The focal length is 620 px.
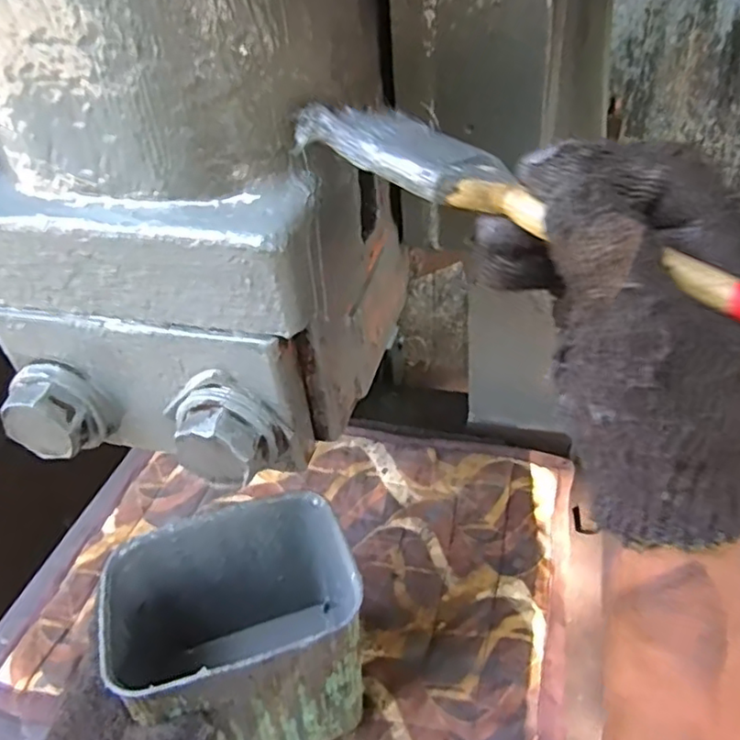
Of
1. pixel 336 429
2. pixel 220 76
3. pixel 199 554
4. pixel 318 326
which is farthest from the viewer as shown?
pixel 199 554

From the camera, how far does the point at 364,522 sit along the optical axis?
631mm

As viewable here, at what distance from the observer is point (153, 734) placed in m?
0.40

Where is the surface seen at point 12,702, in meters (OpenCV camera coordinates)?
(-0.289, 0.268, 0.536)

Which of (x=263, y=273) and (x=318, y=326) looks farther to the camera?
(x=318, y=326)

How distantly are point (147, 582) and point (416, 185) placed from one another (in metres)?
0.37

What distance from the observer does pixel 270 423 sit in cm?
30.1

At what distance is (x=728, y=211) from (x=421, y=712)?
441 mm

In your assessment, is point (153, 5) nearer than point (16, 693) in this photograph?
Yes

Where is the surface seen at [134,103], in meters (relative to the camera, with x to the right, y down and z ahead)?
(-0.093, -0.106, 0.240)

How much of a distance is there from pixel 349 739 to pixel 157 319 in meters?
0.37

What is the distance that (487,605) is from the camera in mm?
554

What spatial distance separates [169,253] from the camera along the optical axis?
0.861ft

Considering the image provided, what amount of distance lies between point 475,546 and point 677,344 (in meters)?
0.45

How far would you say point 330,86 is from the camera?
26.8cm

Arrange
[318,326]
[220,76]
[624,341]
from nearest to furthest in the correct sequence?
[624,341]
[220,76]
[318,326]

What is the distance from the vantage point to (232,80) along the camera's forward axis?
0.783ft

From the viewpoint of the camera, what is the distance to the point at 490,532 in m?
0.61

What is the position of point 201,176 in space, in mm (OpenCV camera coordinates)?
(-71, -82, 257)

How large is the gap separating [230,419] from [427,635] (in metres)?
0.34

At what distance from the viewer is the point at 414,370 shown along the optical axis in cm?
187.9

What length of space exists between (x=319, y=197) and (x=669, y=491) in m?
0.18

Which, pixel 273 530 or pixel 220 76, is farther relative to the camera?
pixel 273 530
